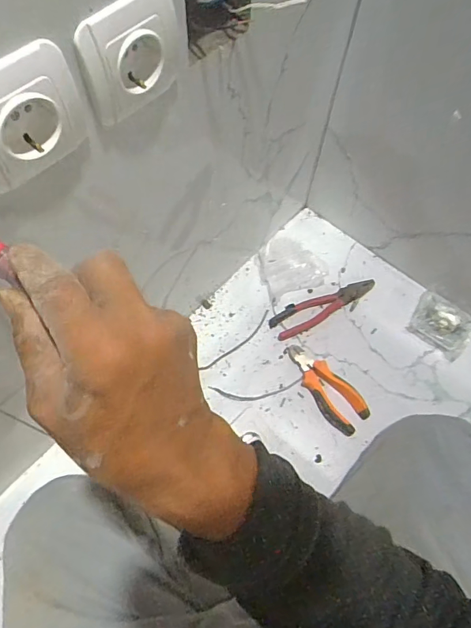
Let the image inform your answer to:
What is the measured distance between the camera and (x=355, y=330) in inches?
29.70

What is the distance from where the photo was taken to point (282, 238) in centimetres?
80.7

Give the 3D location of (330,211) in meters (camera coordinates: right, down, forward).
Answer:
(0.178, -0.193, 0.821)

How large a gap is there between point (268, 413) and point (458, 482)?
0.891ft

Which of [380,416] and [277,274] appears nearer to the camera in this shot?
[380,416]

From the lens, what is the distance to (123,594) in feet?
1.483

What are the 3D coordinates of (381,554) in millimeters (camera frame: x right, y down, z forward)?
(91, 148, 281)

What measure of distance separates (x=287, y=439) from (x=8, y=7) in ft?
1.922

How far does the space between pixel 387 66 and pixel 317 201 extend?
11.26 inches

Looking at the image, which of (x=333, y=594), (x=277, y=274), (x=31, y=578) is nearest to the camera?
(x=333, y=594)

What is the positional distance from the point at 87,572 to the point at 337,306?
0.515 metres

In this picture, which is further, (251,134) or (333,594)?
(251,134)

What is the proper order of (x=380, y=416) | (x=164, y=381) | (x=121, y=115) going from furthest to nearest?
1. (x=380, y=416)
2. (x=121, y=115)
3. (x=164, y=381)

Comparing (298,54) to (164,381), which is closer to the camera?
(164,381)

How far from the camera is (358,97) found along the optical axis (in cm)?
62.1

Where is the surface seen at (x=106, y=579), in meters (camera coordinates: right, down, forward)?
(-0.127, 0.261, 0.458)

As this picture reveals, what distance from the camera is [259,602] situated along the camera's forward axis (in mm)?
294

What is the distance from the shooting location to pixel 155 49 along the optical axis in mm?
320

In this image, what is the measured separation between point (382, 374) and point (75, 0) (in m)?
0.633

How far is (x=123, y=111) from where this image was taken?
0.332 metres

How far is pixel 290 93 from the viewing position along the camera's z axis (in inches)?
20.57

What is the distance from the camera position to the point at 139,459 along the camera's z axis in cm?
21.4

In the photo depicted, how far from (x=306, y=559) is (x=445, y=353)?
1.790ft
